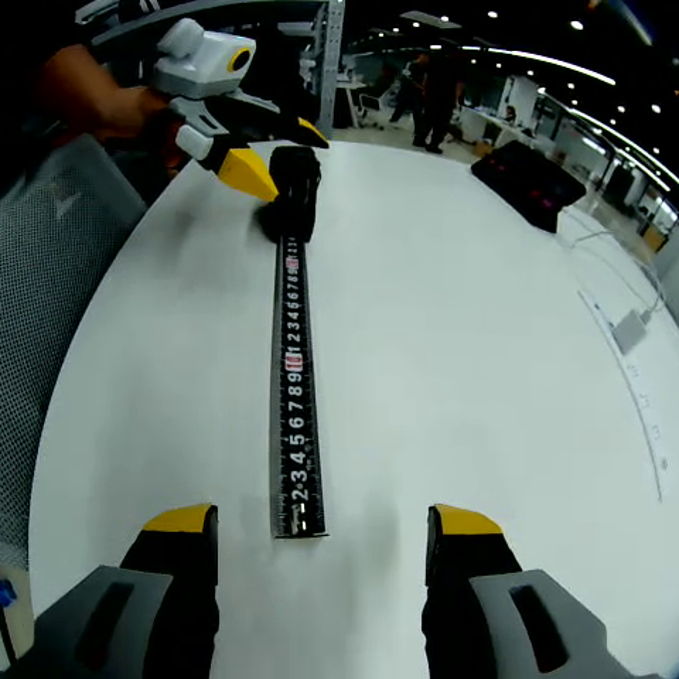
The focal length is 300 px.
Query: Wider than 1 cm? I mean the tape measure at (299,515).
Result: yes
